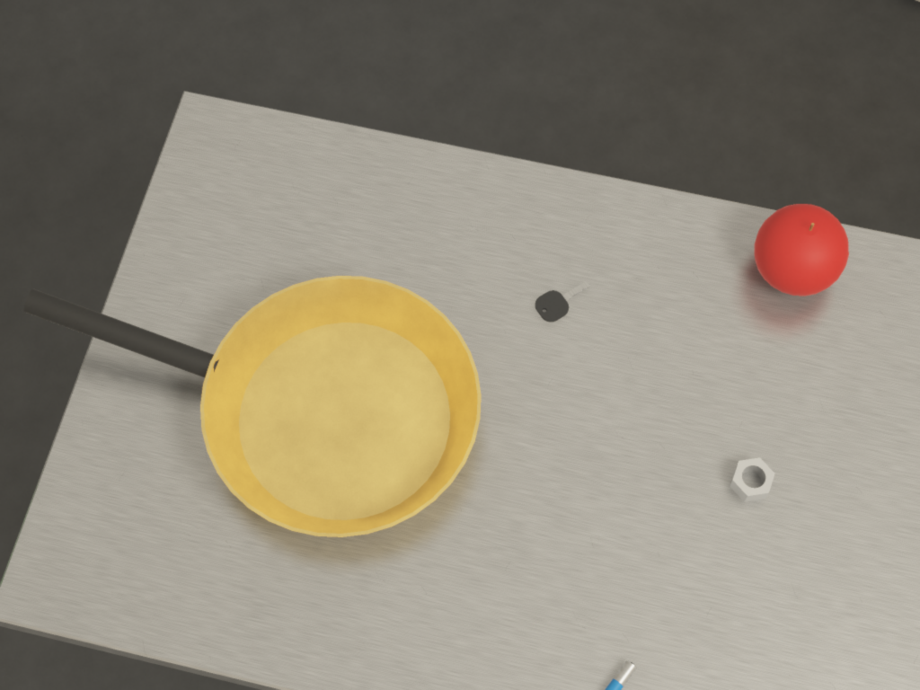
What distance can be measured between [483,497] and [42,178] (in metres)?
1.129

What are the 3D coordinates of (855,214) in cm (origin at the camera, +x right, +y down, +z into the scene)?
(56.7, -18.7, 208.1)

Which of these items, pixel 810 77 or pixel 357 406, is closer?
pixel 357 406

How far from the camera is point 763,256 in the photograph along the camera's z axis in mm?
1287

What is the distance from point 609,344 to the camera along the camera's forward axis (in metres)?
1.309

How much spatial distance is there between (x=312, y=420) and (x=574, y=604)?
0.279 metres

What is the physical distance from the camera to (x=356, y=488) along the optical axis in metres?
1.252

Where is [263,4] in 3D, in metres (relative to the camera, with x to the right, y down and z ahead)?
(-0.302, -0.524, 2.235)

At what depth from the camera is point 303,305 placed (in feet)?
4.253

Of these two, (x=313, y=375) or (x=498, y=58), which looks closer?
(x=313, y=375)

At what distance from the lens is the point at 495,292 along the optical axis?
1331mm

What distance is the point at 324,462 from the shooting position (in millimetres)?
1261

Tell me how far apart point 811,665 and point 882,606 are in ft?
0.263

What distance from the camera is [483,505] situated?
4.097ft

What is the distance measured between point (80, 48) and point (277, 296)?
1.091m

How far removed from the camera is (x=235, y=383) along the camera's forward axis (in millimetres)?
1278
